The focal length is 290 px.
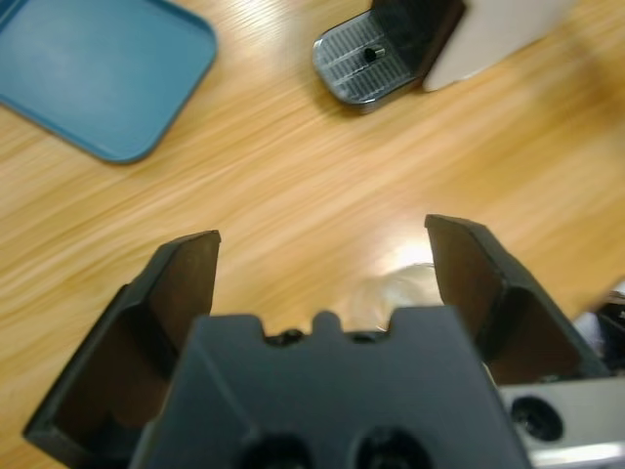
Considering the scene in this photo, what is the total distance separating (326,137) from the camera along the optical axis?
28.6 cm

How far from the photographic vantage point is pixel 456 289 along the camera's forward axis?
9.9 centimetres

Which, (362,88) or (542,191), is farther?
(542,191)

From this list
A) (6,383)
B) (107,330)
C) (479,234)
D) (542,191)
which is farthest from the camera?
(542,191)

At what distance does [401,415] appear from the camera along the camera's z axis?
0.042 metres

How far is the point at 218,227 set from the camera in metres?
0.269

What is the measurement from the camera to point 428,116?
29.6 centimetres

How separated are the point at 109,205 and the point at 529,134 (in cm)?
42.2

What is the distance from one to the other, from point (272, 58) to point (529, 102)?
274mm

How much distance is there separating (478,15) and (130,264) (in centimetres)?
34.2

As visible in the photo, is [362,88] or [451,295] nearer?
[451,295]

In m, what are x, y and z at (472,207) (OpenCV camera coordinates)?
(0.152, -0.045, 0.289)

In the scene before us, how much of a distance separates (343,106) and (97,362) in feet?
0.966

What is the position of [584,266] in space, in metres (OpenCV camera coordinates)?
(0.269, 0.013, 0.290)

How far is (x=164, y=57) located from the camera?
282mm

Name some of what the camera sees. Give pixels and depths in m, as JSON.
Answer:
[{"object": "tumbler", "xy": [399, 286], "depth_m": 0.275}]

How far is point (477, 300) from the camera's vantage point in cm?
8.7

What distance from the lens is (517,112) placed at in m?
0.304
